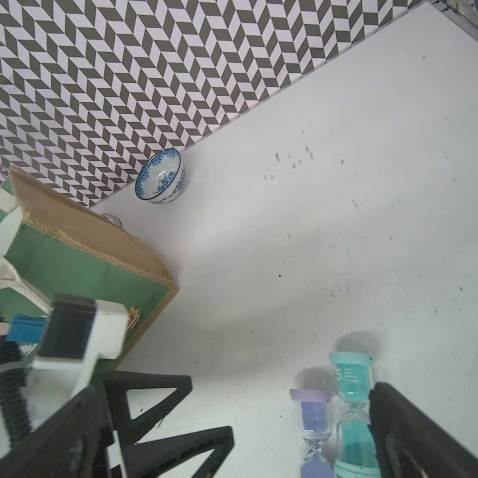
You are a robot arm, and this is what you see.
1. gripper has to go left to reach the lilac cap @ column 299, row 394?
no
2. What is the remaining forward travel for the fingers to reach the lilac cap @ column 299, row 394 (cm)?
13.2 cm
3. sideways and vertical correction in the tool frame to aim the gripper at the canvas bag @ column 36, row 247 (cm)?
21.3 cm left; 4.6 cm down
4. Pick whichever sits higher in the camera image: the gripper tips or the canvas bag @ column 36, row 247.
the canvas bag @ column 36, row 247
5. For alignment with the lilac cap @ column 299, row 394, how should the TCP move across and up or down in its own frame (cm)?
8.5 cm right; 17.3 cm down
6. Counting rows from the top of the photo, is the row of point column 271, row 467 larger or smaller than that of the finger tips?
larger
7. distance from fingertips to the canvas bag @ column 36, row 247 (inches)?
11.9 in
